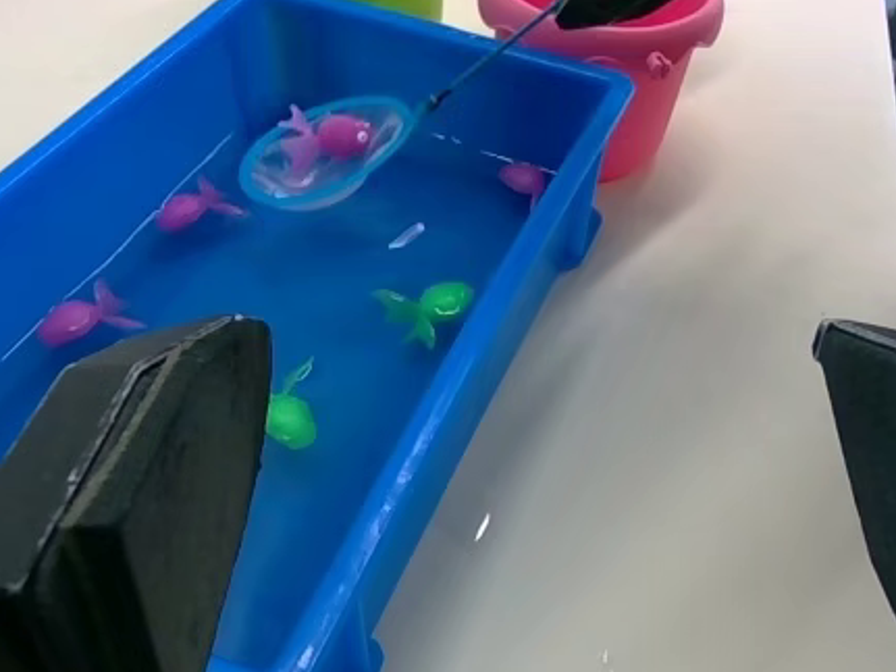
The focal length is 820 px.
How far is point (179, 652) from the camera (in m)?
0.068
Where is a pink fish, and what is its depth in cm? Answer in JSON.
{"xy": [73, 317], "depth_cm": 31.0}
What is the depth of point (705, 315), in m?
0.373
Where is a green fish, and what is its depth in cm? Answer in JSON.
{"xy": [443, 304], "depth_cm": 34.1}
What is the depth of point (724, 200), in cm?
42.5
